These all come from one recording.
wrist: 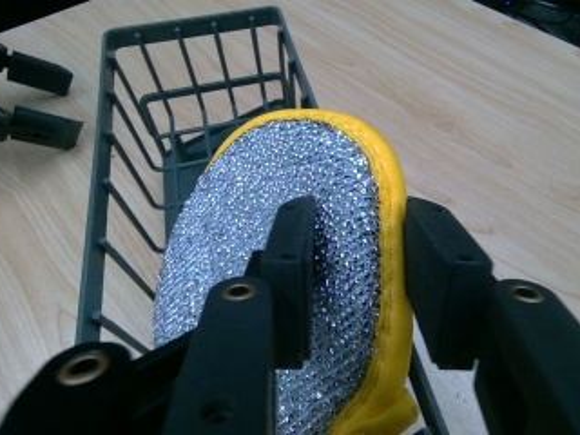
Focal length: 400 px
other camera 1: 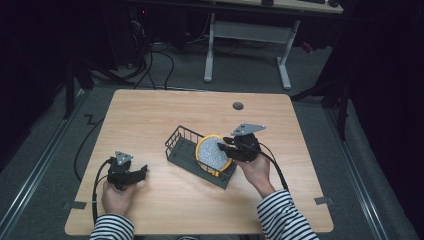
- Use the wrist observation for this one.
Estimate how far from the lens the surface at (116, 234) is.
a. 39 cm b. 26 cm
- b.
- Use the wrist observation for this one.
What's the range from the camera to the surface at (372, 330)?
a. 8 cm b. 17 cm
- a.
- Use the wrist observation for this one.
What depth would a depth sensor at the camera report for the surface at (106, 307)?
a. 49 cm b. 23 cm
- b.
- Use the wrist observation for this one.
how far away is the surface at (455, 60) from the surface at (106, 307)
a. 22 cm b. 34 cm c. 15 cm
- b.
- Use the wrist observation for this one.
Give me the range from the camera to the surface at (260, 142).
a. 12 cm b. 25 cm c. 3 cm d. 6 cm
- a.
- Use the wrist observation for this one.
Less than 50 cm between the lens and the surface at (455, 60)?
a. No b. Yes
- b.
